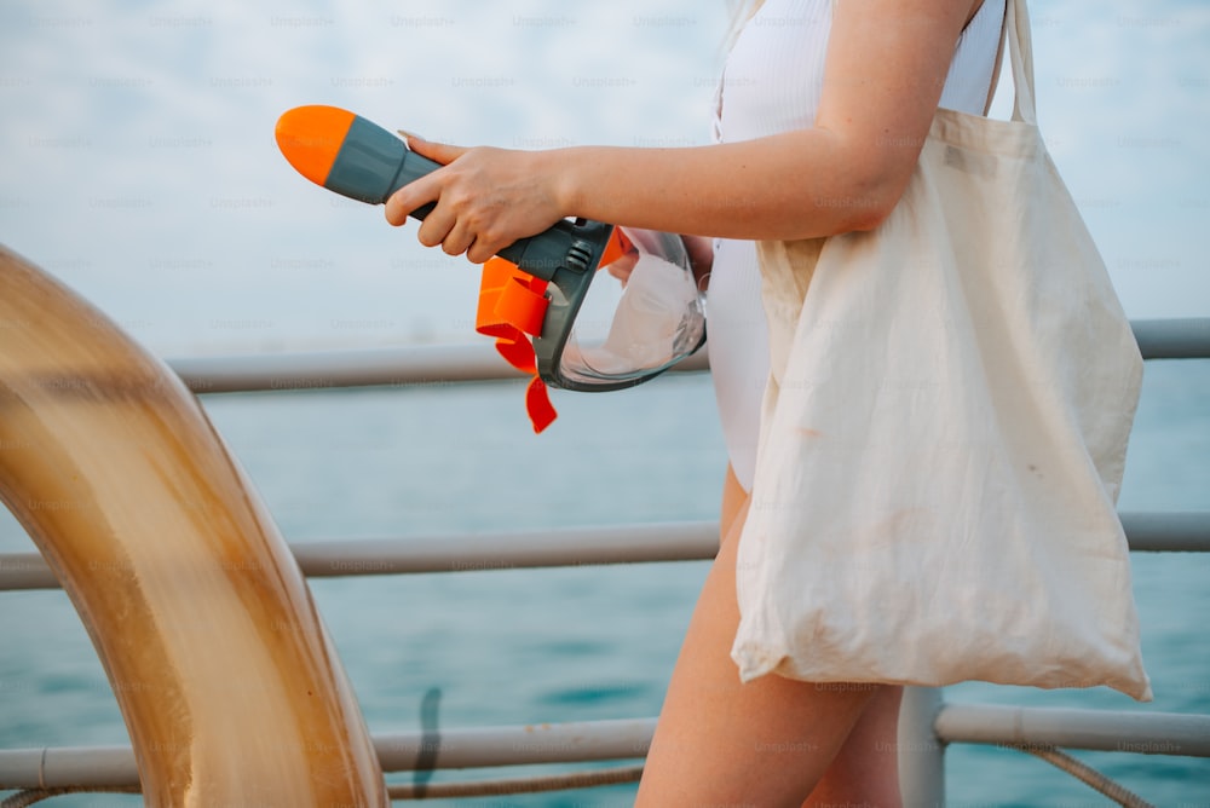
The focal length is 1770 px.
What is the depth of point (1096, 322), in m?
1.167
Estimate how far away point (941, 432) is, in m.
1.098
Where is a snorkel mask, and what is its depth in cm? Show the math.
Position in the image: (530, 272)
Edges: (280, 120), (679, 359)
Apparent size = √((679 − 280)² + (359 − 120)²) = 465 px
True size ≈ 31.4 cm
Depth = focal length × true size ÷ apparent size = 1770 × 31.4 ÷ 465 = 119.5 cm
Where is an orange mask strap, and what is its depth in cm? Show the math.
Position in the image: (525, 318)
Edges: (530, 422), (533, 277)
Apparent size = √((533 − 530)² + (422 − 277)²) = 145 px
True size ≈ 9.8 cm
Depth = focal length × true size ÷ apparent size = 1770 × 9.8 ÷ 145 = 119.6 cm
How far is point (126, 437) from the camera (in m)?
0.852
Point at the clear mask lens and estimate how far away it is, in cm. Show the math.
Position in the image: (637, 318)
Edges: (581, 388), (687, 254)
Apparent size = √((687 − 581)² + (388 − 254)²) = 171 px
True size ≈ 13.8 cm
Depth = focal length × true size ÷ apparent size = 1770 × 13.8 ÷ 171 = 142.8 cm
